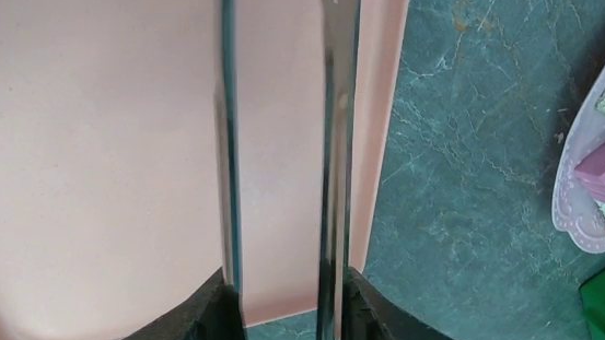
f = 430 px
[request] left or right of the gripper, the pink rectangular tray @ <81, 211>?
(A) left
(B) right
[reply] (A) left
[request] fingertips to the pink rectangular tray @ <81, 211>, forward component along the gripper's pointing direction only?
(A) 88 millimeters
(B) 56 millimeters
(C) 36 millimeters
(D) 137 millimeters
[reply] (B) 56 millimeters
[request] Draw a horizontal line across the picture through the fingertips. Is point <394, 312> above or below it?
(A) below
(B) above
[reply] (A) below
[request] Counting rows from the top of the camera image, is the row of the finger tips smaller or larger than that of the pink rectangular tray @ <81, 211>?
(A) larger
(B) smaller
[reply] (A) larger
